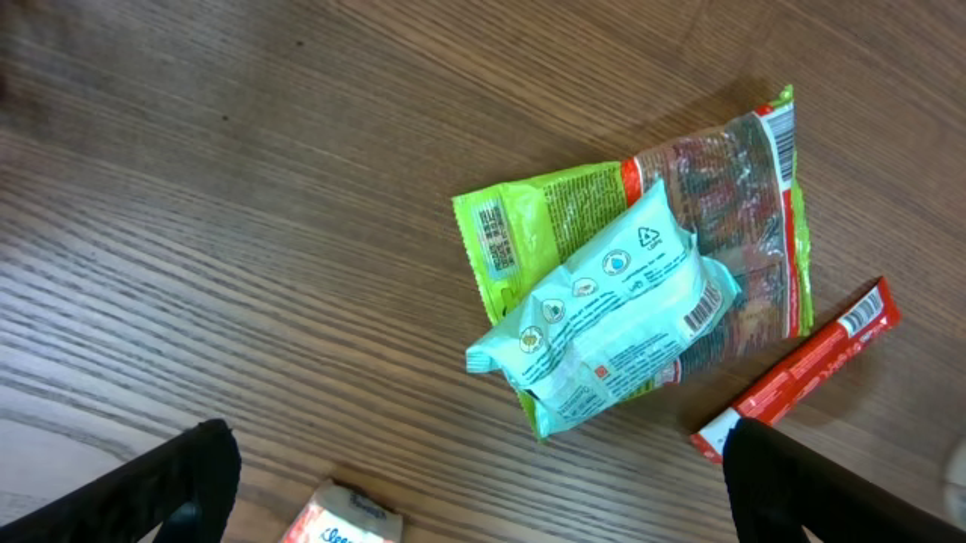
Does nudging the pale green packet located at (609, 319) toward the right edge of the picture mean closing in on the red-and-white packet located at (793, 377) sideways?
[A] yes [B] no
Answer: A
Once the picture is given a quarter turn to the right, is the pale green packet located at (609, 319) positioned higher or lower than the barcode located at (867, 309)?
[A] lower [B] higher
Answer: B
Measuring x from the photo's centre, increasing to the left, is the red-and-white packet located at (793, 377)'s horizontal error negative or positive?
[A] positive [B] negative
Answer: B
